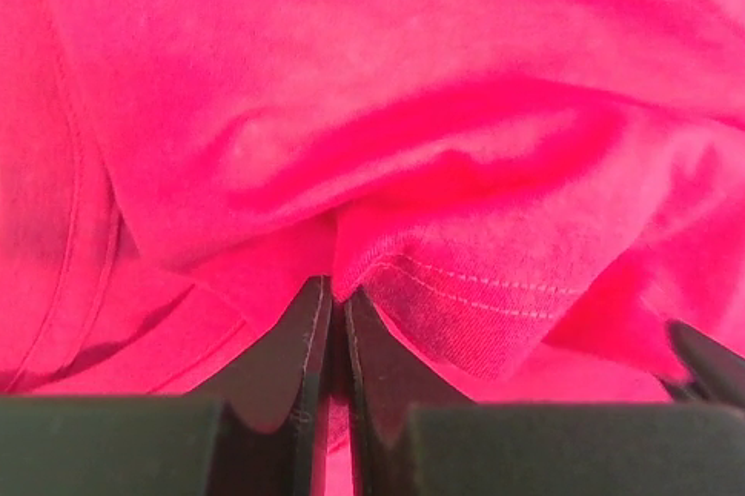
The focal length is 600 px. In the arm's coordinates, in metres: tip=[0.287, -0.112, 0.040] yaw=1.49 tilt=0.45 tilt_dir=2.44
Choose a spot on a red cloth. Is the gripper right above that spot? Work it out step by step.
Red cloth: at (513, 89)
Going straight down, the gripper lands at: (316, 252)
Error right in the picture ≈ 0.053 m
Error up in the picture ≈ 0.042 m
Picture right, in the arm's axes = (cos(yaw), sin(yaw)) = (cos(1.49), sin(1.49)) = (0.081, 0.997)
Picture up, in the arm's axes = (-sin(yaw), cos(yaw)) = (-0.997, 0.081)
Move = error right · picture right + error up · picture up = 0.053 · (0.081, 0.997) + 0.042 · (-0.997, 0.081) = (-0.038, 0.056) m
Goal = tip + move = (0.287, -0.112) + (-0.038, 0.056) = (0.249, -0.056) m
Length of the move = √((-0.038)² + 0.056²) = 0.068 m
Lined up (within 0.02 m)? 0.068 ≥ 0.02, so no
